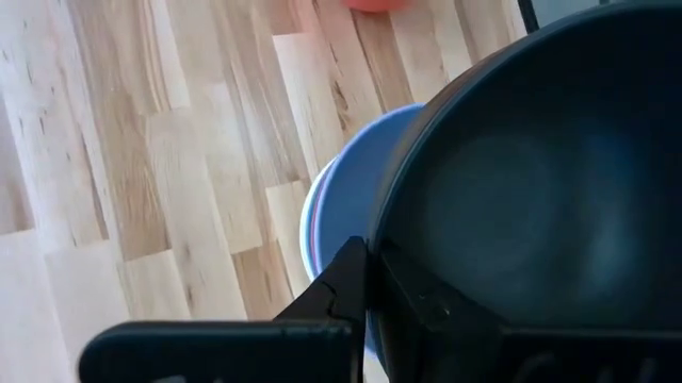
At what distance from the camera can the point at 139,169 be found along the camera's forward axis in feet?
0.956

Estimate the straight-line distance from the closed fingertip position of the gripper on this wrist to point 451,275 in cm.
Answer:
4.8

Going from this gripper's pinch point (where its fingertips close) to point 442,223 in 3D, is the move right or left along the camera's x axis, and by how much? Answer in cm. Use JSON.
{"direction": "right", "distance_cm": 2.9}

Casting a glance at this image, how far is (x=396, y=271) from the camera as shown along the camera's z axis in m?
0.080

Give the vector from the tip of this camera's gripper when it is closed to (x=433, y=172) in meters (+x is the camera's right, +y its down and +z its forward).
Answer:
(0.023, -0.027, 0.020)

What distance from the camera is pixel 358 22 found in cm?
36.6

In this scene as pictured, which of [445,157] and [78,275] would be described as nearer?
[445,157]

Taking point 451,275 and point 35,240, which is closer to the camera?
point 451,275

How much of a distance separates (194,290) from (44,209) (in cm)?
13.2

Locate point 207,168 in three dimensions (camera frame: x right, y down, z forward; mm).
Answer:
(-121, -23, 307)

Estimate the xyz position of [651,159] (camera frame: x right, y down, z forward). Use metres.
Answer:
(0.122, -0.014, 0.135)

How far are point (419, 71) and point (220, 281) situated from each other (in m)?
0.297

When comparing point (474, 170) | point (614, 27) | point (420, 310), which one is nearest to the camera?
point (420, 310)

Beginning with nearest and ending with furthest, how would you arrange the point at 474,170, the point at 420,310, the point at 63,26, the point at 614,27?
1. the point at 420,310
2. the point at 614,27
3. the point at 474,170
4. the point at 63,26

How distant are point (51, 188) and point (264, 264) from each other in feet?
0.589

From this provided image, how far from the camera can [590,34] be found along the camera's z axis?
10.5 centimetres

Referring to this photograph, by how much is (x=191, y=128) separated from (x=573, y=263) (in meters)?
0.297

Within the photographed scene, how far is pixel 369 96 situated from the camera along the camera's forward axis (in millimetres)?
360

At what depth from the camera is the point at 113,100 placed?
0.955 feet

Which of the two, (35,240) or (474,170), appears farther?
(35,240)

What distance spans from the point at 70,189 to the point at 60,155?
2.9cm

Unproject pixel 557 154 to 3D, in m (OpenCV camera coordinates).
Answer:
(0.086, -0.016, 0.137)

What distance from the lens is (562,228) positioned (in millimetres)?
145

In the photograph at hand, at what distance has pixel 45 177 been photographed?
10.69 inches

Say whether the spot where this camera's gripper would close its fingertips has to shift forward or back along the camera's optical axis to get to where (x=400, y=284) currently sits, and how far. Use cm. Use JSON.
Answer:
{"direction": "back", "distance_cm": 3.5}

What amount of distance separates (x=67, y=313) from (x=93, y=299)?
0.019 metres

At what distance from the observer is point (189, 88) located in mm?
309
